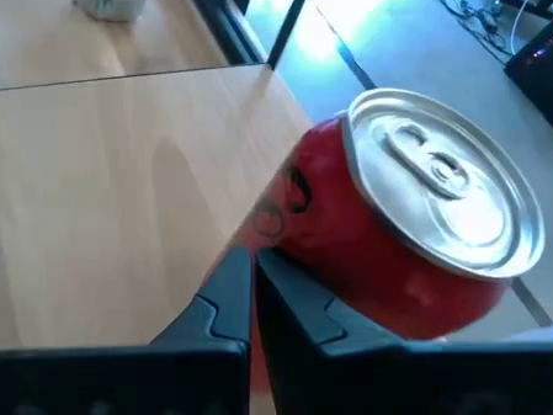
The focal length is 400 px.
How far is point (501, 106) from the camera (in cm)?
211.1
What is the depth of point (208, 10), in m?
0.379
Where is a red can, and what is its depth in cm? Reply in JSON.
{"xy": [397, 205], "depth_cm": 8.4}
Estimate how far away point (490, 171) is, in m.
0.102
